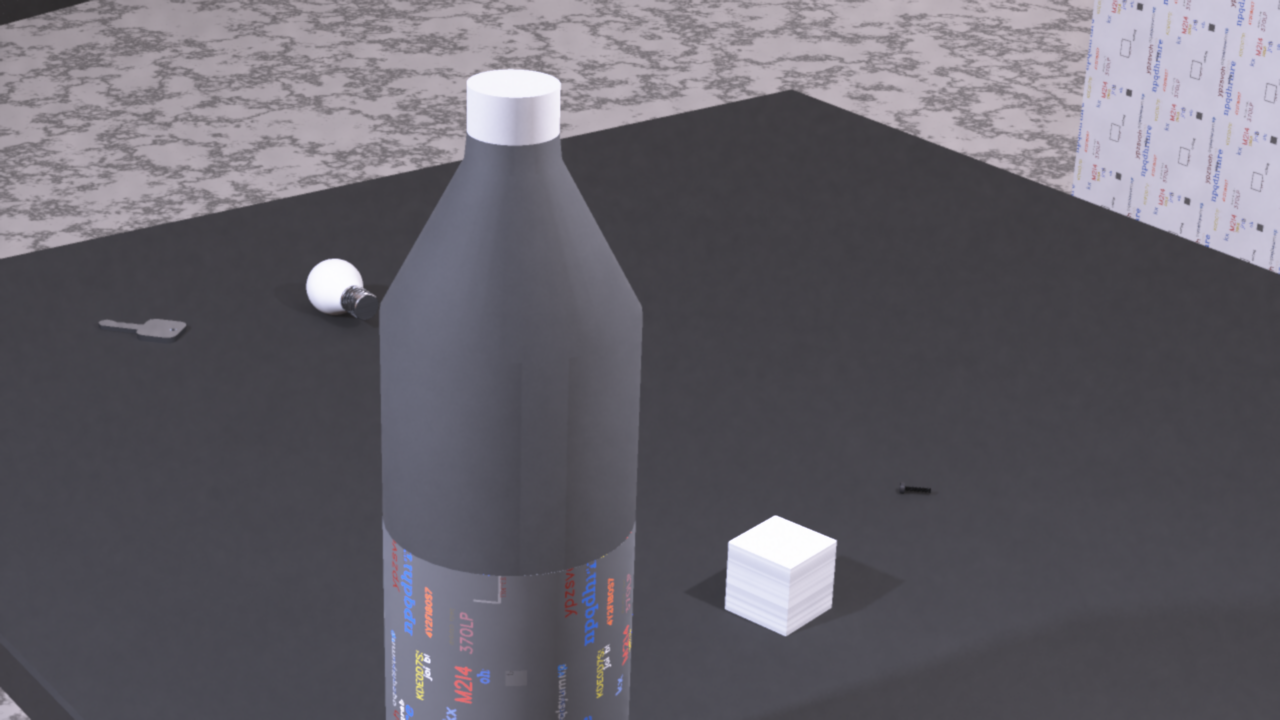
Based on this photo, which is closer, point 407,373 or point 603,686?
point 407,373

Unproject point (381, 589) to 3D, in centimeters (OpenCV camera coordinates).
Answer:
(-12.0, 10.7, 103.3)

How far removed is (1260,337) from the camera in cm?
134.0

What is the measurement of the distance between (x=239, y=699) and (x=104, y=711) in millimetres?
56

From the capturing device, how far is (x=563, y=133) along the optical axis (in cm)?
426.4

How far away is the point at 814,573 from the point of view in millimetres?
1010

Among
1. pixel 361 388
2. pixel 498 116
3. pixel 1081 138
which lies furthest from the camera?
pixel 1081 138

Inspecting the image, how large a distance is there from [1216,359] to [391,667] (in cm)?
68.6

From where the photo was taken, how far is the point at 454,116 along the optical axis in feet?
14.23

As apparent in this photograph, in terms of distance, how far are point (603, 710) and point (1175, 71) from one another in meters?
2.07

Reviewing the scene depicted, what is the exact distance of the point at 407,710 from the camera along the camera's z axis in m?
0.78

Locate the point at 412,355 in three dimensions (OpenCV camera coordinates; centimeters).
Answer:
(-7.3, -0.1, 71.7)

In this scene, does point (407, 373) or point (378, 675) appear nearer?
point (407, 373)

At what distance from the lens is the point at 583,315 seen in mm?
715

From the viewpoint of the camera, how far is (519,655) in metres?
0.75

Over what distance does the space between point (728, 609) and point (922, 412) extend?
248 millimetres

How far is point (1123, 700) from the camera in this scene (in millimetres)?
966
